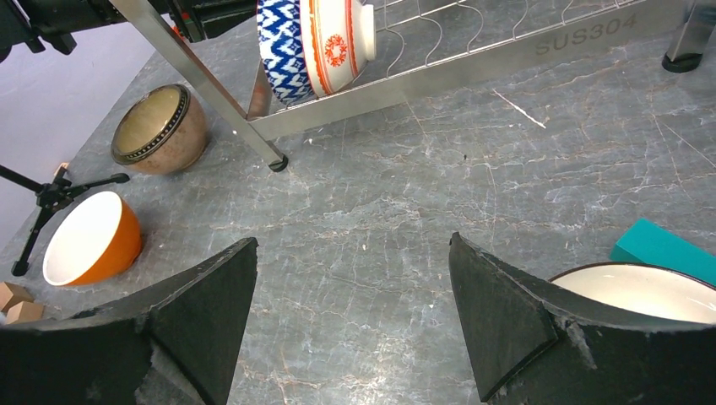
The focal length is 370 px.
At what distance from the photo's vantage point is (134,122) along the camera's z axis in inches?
18.62

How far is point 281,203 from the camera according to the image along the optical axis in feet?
1.285

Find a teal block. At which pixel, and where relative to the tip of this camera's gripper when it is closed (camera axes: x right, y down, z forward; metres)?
[666,245], offset (0.185, 0.008, 0.064)

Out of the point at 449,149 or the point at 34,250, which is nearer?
the point at 449,149

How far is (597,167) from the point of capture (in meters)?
0.276

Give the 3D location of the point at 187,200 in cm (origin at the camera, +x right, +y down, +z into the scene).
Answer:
(-21.5, -0.4, 46.1)

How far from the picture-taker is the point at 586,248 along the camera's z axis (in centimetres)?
25.3

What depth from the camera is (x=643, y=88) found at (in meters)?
0.292

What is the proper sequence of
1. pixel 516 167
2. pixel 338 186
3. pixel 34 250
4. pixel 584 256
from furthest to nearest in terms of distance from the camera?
pixel 34 250
pixel 338 186
pixel 516 167
pixel 584 256

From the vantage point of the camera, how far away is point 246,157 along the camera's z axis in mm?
453

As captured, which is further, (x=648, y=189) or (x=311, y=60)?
(x=311, y=60)

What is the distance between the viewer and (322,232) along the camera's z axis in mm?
351

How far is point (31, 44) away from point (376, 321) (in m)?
0.355

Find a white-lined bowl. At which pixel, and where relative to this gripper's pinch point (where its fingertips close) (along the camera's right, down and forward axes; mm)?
(642, 291), offset (143, 27, 29)

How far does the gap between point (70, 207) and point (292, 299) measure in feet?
1.539

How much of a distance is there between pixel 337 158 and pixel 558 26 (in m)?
0.225

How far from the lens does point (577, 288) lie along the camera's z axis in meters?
0.191

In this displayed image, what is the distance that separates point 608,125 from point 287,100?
0.913ft

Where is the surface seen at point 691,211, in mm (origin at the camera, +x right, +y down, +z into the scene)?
(221, 5, 238)
